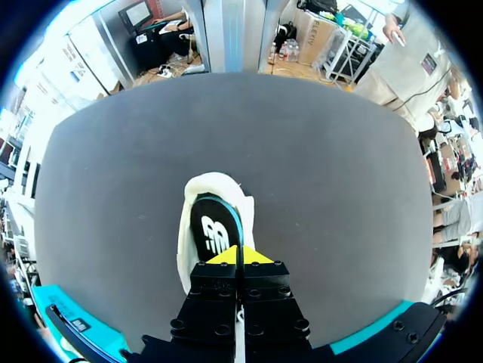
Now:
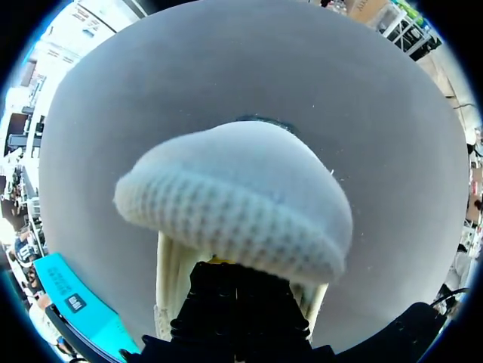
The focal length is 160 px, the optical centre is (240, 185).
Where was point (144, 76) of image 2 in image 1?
[147, 143]
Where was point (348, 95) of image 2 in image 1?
[271, 144]
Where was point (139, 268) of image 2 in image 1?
[149, 273]
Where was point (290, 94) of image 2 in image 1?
[235, 152]
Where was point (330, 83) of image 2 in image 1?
[259, 140]
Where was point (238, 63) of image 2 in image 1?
[205, 136]
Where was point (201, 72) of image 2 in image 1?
[185, 144]
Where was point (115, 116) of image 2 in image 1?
[128, 169]
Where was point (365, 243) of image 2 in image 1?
[302, 230]
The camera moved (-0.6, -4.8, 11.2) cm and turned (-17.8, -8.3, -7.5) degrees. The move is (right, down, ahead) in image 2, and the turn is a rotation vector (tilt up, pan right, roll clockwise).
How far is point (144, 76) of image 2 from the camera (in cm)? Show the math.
In image 1: (147, 143)
Lens distortion: too large to triangulate
Estimated depth ≈ 14.3 cm
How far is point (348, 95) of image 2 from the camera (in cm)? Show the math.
In image 1: (271, 144)
Lens distortion: too large to triangulate
Estimated depth ≈ 11.9 cm
